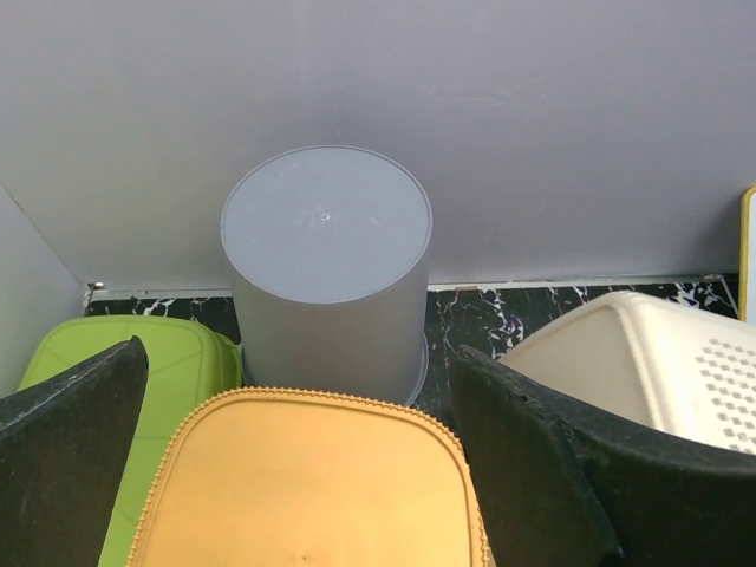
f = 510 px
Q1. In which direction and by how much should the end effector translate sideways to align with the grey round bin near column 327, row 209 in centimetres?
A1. 2.3 to the right

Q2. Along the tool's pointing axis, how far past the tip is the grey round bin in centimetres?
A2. 27.7

